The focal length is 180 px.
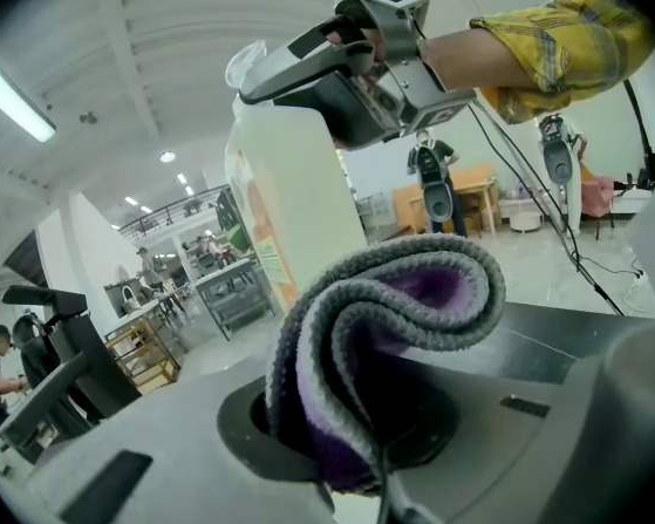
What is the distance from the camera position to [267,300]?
2156 millimetres

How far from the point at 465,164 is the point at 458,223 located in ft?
4.834

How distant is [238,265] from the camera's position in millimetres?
1923

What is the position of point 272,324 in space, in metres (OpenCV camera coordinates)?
(-0.628, 0.709, 1.915)

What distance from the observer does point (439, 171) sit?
1.690m

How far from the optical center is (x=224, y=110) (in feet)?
6.200

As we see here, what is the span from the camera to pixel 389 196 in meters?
3.900

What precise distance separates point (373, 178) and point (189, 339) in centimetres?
475.1

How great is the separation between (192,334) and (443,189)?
11.747ft

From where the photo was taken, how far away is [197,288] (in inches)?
64.76

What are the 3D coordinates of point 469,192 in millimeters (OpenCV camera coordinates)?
(2050, -1009, 2070)

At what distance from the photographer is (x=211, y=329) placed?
2.026 meters

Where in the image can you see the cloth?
(400,326)

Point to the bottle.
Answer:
[300,215]

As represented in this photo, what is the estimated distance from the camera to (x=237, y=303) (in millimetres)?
2133

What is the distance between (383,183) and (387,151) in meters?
0.735
